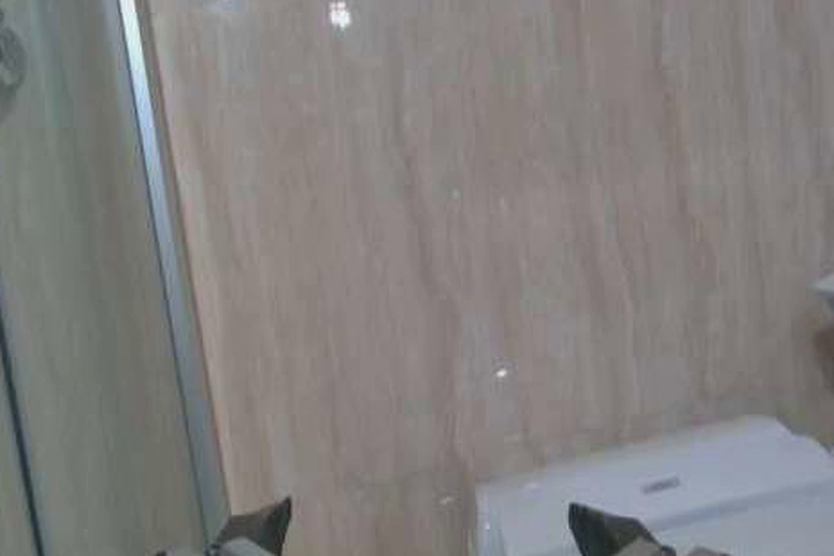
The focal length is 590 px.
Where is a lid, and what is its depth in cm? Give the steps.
Position in the image: (693, 476)
Edge pixels: (474, 536), (820, 445)
Apparent span = √((820 - 474)² + (536 - 445)²) = 358 px
Actual span ≈ 39.5 cm
Distance from the camera = focal length × actual span / apparent span = 590 × 39.5 / 358 = 65.1 cm
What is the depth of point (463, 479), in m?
0.876
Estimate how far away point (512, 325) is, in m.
0.868
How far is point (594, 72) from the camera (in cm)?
84.1
